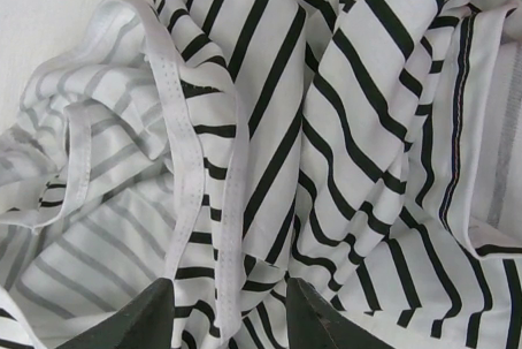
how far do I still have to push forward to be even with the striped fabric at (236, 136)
0.065 m.

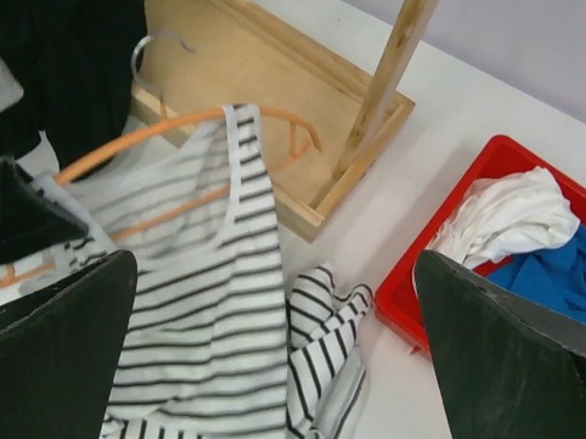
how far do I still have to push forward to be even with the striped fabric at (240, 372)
0.086 m.

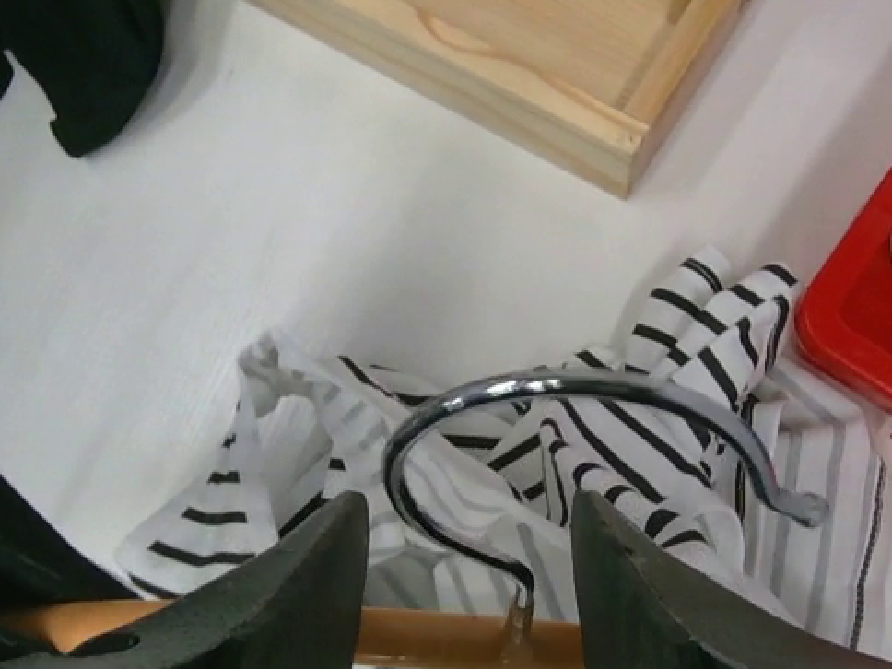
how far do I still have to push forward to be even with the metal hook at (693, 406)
0.101 m.

